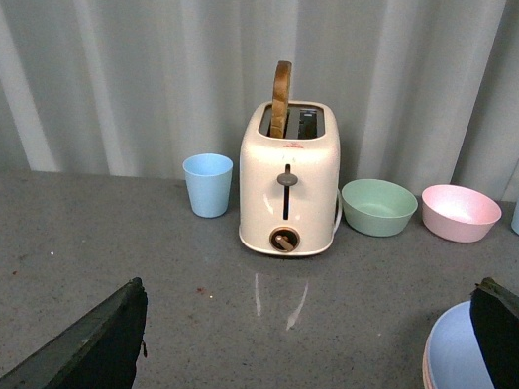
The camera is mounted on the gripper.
Question: Robot, how far forward along the gripper's pointing direction is the toaster from your fingertips (mm)? Digits only.
Answer: 351

